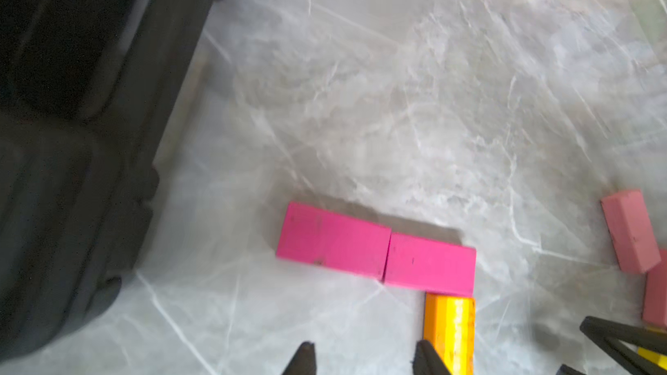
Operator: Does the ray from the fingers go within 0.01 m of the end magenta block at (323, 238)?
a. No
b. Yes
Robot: a. No
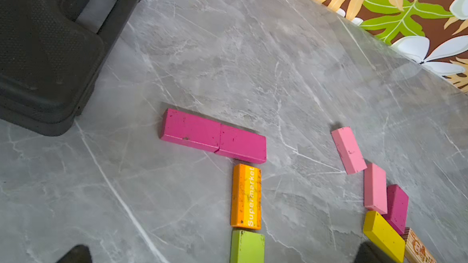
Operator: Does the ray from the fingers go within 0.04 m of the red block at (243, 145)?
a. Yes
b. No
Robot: b. No
